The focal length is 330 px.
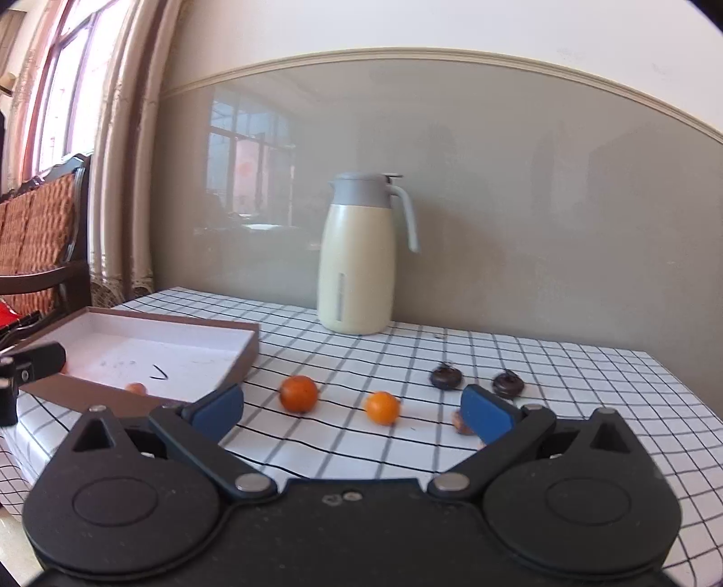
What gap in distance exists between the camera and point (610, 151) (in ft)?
1.574

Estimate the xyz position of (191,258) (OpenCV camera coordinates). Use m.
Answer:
(-0.417, -0.124, 0.794)

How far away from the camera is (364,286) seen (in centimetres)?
55.0

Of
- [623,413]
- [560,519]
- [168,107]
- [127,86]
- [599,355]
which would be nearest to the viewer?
[560,519]

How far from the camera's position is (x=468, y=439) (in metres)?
0.311

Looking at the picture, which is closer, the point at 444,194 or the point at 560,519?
the point at 560,519

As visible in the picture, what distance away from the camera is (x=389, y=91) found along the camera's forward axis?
57.9 centimetres

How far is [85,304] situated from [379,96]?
0.951 meters

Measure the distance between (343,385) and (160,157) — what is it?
81.1cm

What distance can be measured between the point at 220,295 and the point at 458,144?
60.9 centimetres

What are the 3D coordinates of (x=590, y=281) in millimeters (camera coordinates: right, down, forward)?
(475, -49, 556)

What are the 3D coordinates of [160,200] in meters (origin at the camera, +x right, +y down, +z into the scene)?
(-0.532, -0.292, 0.785)

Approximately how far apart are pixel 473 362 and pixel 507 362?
0.060 metres

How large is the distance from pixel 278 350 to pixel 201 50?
0.858 meters

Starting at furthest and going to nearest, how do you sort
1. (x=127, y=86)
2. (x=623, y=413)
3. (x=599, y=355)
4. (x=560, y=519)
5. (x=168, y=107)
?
(x=168, y=107), (x=127, y=86), (x=599, y=355), (x=623, y=413), (x=560, y=519)

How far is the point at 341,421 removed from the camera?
33.7 centimetres

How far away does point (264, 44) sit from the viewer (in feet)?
2.045

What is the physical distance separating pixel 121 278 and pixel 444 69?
913mm

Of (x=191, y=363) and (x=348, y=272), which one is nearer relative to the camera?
(x=191, y=363)

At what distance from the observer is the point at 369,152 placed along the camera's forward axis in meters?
0.623

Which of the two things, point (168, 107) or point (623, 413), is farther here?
point (168, 107)

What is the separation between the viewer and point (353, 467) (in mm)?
271

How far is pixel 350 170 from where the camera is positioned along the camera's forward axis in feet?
2.104
